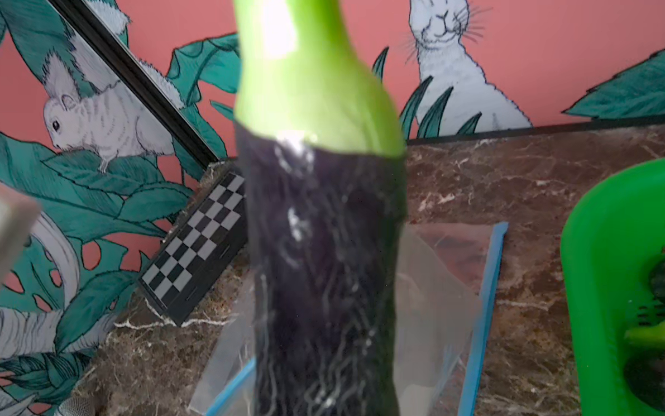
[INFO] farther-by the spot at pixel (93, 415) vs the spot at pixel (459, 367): 162 millimeters
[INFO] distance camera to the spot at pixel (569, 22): 400 millimeters
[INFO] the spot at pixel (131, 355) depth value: 544 millimeters
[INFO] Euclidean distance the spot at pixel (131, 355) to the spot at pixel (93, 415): 89 millimeters
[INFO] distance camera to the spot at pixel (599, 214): 267 millimeters
